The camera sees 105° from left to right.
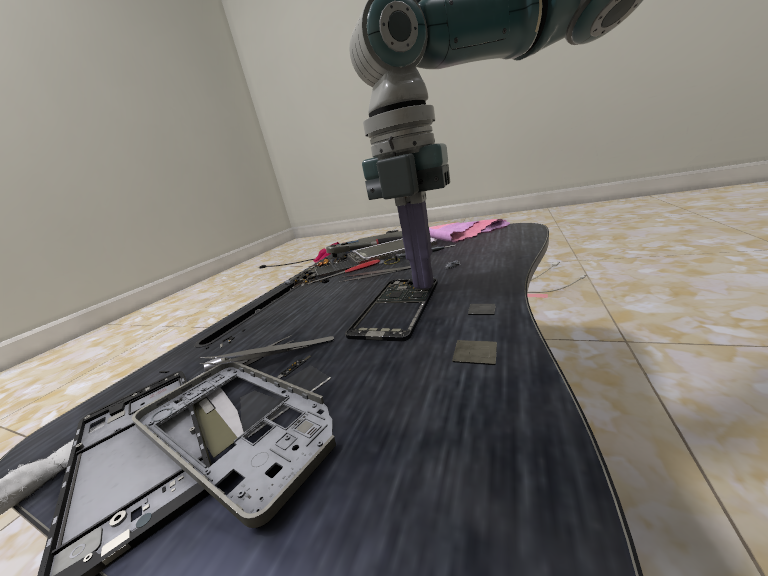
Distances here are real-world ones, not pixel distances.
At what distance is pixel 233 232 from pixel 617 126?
95.05 inches

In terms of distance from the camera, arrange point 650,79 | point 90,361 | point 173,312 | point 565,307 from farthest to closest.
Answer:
point 650,79
point 173,312
point 90,361
point 565,307

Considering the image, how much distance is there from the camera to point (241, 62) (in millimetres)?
2183

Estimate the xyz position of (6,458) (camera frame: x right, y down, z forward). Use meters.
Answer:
(-0.284, 0.128, 0.223)

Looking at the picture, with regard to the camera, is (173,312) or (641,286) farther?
(173,312)

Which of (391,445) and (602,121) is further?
(602,121)

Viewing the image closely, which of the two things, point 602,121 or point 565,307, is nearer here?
point 565,307

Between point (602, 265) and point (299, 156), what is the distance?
2.16 metres

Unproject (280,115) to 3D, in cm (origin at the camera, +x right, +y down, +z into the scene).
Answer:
(-78.3, -130.4, 224.5)

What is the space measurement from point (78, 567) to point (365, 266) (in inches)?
15.73

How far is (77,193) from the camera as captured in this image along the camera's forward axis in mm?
1340

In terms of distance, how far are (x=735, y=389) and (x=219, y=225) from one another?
231.9 cm

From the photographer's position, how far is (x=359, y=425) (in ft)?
0.61

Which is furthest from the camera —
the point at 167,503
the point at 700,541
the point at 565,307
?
the point at 565,307

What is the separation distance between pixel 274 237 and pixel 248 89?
1.11 meters

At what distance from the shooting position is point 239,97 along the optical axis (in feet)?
7.11

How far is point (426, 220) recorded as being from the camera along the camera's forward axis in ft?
1.06

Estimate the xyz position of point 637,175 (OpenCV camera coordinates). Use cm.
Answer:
(141.4, -62.8, 165.7)

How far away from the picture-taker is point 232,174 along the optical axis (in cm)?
209.2

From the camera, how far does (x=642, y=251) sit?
1.01 meters

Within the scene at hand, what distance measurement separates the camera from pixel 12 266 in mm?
1159

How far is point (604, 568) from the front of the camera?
106mm

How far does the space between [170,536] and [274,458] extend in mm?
54
